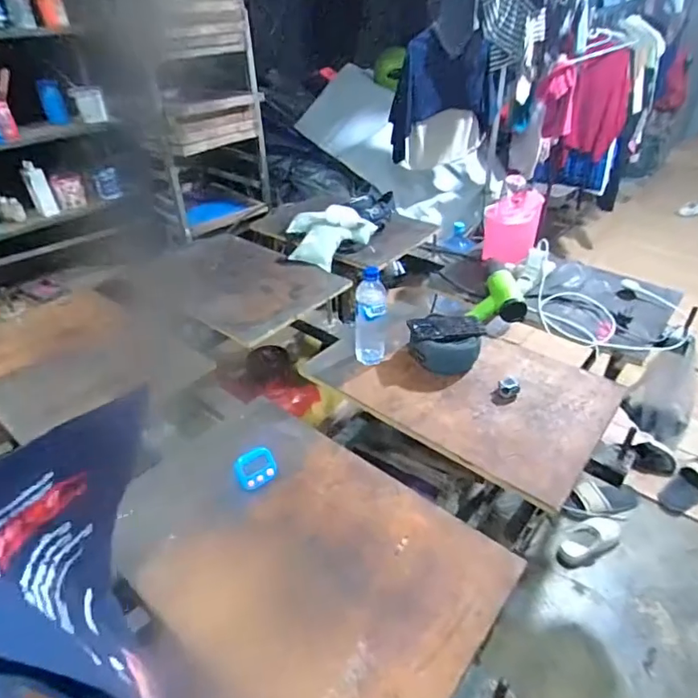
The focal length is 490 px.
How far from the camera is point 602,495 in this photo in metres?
1.768

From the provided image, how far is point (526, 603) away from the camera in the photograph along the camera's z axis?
1598mm

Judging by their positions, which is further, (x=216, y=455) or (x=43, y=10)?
(x=43, y=10)

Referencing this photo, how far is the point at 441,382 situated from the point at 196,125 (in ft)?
6.169

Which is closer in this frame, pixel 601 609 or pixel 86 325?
pixel 86 325

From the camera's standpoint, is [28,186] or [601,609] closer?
[601,609]

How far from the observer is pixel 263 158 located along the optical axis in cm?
274.9

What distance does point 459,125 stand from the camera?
8.012ft

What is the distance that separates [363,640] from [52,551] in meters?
0.412

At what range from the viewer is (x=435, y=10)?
234.7 centimetres

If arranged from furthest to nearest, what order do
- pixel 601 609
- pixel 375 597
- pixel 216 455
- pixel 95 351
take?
pixel 601 609, pixel 95 351, pixel 216 455, pixel 375 597

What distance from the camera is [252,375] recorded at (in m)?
1.902

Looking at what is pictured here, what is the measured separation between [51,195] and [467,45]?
206.0 centimetres

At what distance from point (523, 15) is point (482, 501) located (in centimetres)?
195.1

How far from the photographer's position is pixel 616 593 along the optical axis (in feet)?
5.106

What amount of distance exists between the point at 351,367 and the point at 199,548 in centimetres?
51.8

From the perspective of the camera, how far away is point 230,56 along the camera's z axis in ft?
7.390

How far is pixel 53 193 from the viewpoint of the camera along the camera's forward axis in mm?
2342

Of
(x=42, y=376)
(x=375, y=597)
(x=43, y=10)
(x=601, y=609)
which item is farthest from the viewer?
(x=43, y=10)

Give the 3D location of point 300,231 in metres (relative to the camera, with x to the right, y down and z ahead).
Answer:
(-0.170, -0.410, 1.710)

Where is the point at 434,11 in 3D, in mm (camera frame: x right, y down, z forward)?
(412, -1624, 2351)

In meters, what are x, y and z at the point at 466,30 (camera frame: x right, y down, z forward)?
(0.546, -1.479, 2.265)

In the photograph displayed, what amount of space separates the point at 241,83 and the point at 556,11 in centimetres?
143.2
